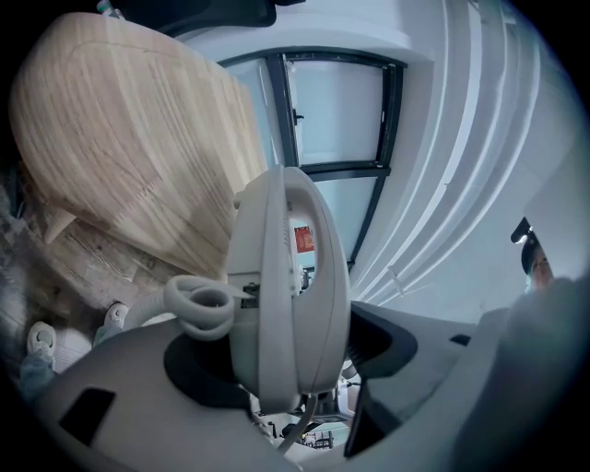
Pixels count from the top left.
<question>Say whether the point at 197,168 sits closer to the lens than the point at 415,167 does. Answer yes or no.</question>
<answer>Yes</answer>
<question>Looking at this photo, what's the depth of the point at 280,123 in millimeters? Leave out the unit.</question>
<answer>821</answer>
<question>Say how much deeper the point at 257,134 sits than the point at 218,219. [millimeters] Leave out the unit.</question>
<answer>323</answer>
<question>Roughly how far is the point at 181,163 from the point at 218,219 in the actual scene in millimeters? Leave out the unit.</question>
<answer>95</answer>
